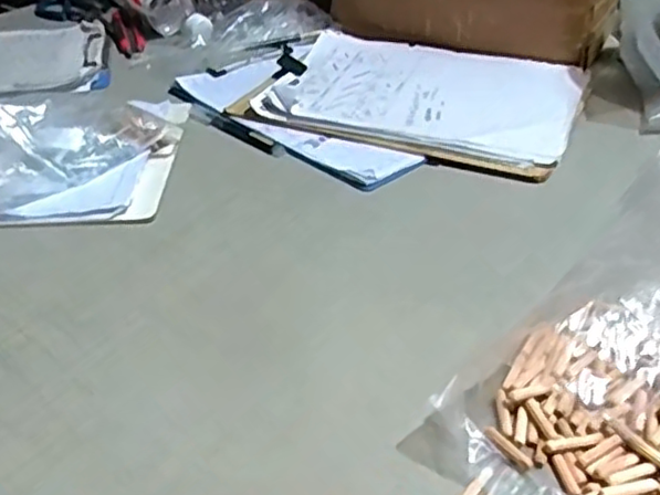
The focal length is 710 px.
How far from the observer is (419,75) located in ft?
2.514

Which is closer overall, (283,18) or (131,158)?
(131,158)

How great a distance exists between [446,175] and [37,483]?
401mm

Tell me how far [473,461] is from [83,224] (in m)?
0.356

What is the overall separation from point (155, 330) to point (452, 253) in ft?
0.728

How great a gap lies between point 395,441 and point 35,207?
0.369 metres

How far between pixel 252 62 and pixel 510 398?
1.816ft

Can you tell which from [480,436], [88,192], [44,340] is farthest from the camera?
[88,192]

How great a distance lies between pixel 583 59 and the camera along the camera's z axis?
0.795 meters

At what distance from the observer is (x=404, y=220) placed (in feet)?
1.838

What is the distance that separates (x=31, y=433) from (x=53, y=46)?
654mm

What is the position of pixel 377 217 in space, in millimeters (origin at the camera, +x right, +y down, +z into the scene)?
(38, -24, 564)

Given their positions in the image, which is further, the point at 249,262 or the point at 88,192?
the point at 88,192

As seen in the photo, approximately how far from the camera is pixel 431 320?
467mm

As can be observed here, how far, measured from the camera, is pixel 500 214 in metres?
0.564

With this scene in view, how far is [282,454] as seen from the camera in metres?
0.379

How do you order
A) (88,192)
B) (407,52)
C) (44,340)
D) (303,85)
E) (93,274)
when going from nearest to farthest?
(44,340)
(93,274)
(88,192)
(303,85)
(407,52)

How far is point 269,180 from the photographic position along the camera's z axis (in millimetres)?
616

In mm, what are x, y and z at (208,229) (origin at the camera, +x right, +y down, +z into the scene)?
(-95, -14, 551)

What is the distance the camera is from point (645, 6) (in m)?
0.680

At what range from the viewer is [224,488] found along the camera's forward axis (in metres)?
0.360

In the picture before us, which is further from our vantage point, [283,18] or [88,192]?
[283,18]

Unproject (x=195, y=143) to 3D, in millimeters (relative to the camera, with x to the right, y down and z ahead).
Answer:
(-130, -101, 682)
